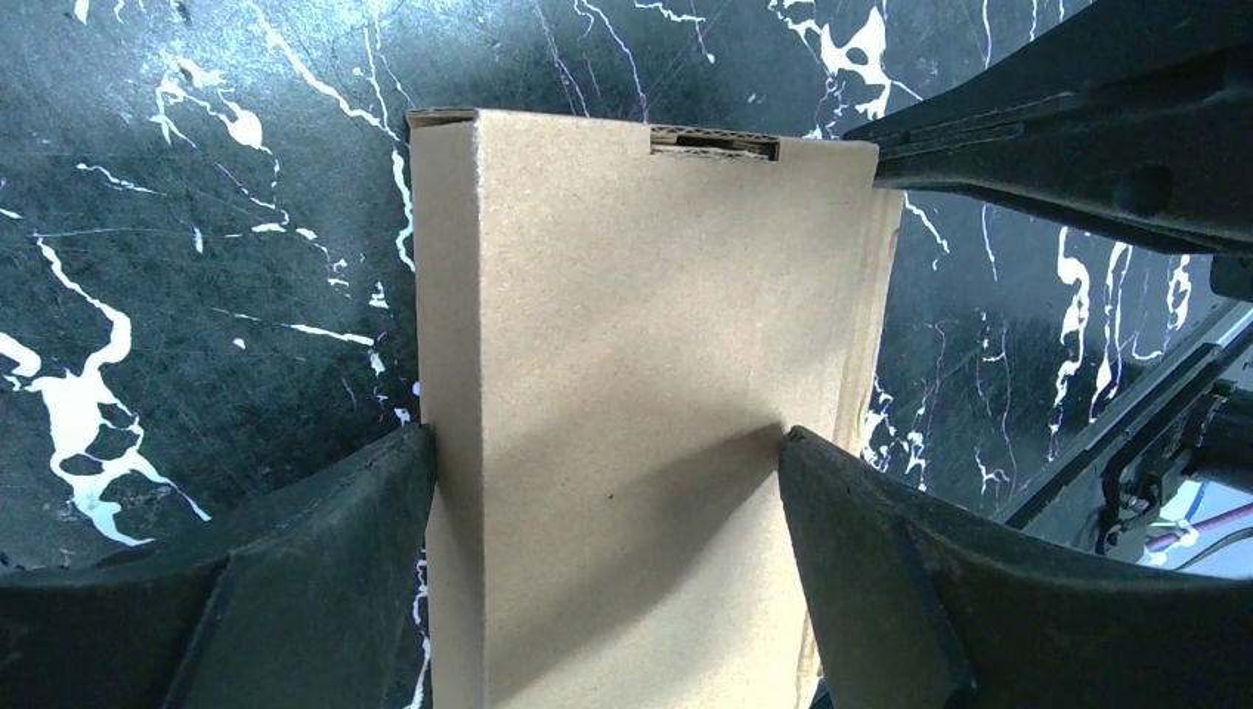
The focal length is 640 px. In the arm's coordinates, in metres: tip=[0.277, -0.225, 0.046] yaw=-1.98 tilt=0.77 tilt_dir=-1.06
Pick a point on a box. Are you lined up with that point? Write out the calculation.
Box: at (655, 259)
Spot straight below the gripper: (604, 436)
Offset right in the picture ≈ -0.003 m
Offset up in the picture ≈ 0.045 m
Picture right, in the arm's axes = (cos(yaw), sin(yaw)) = (cos(-1.98), sin(-1.98)) = (-0.398, -0.917)
Picture up, in the arm's axes = (-sin(yaw), cos(yaw)) = (0.917, -0.398)
Move = offset right × picture right + offset up × picture up = -0.003 × (-0.398, -0.917) + 0.045 × (0.917, -0.398) = (0.042, -0.015) m
Goal = tip + move = (0.277, -0.225) + (0.042, -0.015) = (0.319, -0.240) m
Distance to move = √(0.042² + (-0.015)²) = 0.045 m
Lined up (within 0.02 m)? 0.045 ≥ 0.02, so no
